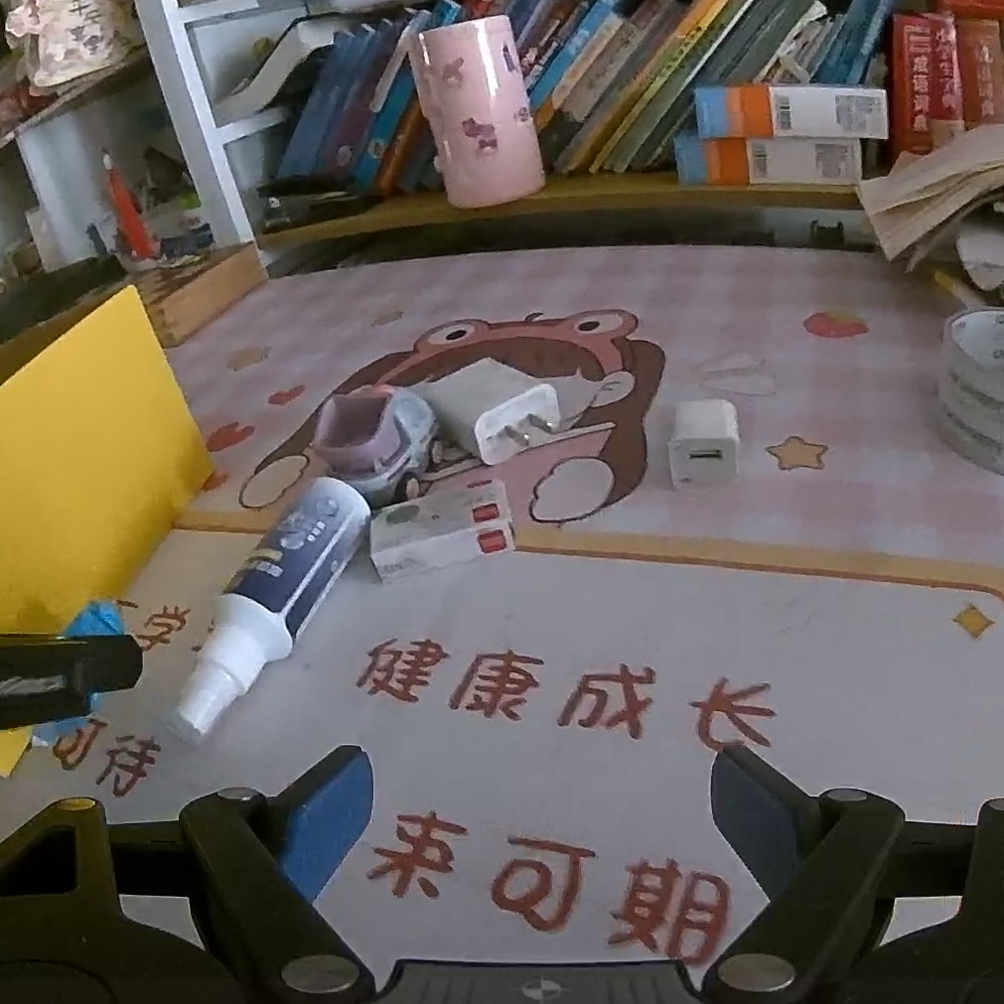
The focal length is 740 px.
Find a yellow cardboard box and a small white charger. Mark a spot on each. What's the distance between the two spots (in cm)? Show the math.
Yellow cardboard box: at (26, 475), depth ~ 26.0 cm
Small white charger: at (490, 403), depth ~ 32.6 cm
Difference in the image plane ~ 20.0 cm
Depth difference = 32.6 - 26.0 = 6.6 cm
Straight-line distance = sqrt(difference in the image plane**2 + depth difference**2) = sqrt(20.0**2 + 6.6**2) = 21.1 cm
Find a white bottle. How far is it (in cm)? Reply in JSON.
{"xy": [279, 587], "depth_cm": 25.5}
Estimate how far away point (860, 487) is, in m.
0.279
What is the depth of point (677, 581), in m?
0.260
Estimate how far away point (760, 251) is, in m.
0.486
